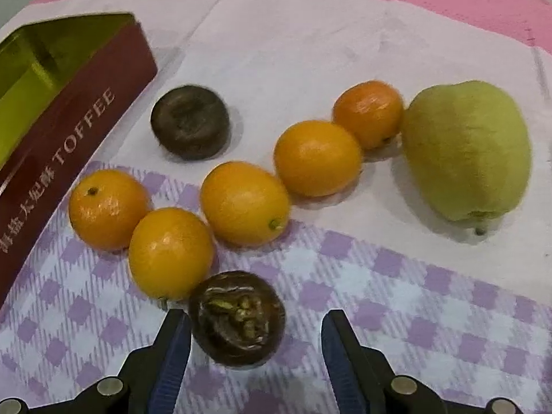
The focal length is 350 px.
<question>Viewing this image upside down (turned, not mirrored), which side of the dark brown wrinkled fruit at column 188, row 117 is the large green fruit at column 465, row 133 on, right or left? Answer in JSON.</question>
<answer>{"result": "left"}</answer>
<question>If the arm carries something sideways from the dark brown wrinkled fruit at column 188, row 117 to the large green fruit at column 465, row 133, which direction does it move across the picture, left or right? Answer in JSON.</question>
<answer>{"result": "right"}</answer>
<question>Suppose someone stood far beyond both objects, looking straight back toward the camera. Which would be farther from them, the dark brown wrinkled fruit at column 188, row 117 or the large green fruit at column 465, row 133? Answer in JSON.</question>
<answer>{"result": "the large green fruit"}</answer>
<question>In a depth map where nearer surfaces are rendered brighter, which of the dark brown wrinkled fruit at column 188, row 117 or the large green fruit at column 465, row 133 would appear darker? Answer in JSON.</question>
<answer>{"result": "the dark brown wrinkled fruit"}</answer>
